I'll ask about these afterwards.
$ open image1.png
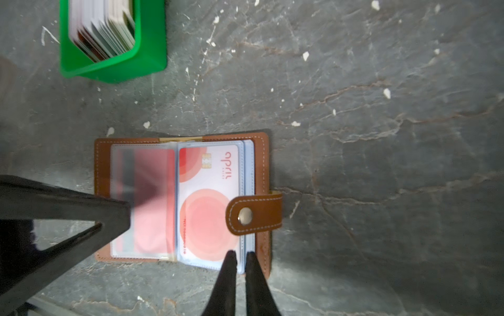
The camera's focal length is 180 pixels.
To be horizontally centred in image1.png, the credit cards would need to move right.
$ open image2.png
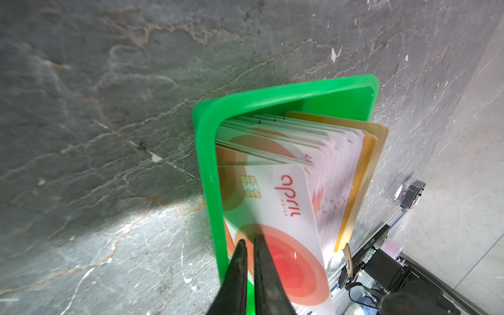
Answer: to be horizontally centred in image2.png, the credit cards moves left.
